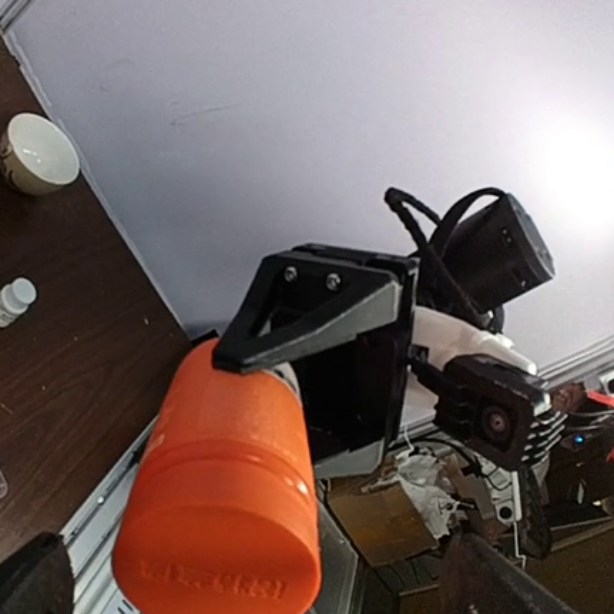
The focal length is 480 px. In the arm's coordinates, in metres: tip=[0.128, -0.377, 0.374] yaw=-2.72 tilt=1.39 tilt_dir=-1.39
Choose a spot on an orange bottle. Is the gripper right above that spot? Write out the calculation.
Orange bottle: pixel (217, 547)
Spot straight below the gripper: (206, 578)
Gap right in the picture ≈ -0.004 m
Gap up in the picture ≈ 0.005 m
Picture right, in the arm's axes = (cos(yaw), sin(yaw)) = (cos(-2.72), sin(-2.72)) = (-0.912, -0.409)
Picture up, in the arm's axes = (-sin(yaw), cos(yaw)) = (0.409, -0.912)
Move = gap right · picture right + gap up · picture up = -0.004 · (-0.912, -0.409) + 0.005 · (0.409, -0.912) = (0.006, -0.003) m
New position = tip + move = (0.128, -0.377) + (0.006, -0.003) = (0.134, -0.380) m
Length of the move = √(0.006² + (-0.003)²) = 0.007 m
Lined up (within 0.02 m)? 0.007 < 0.02, so yes
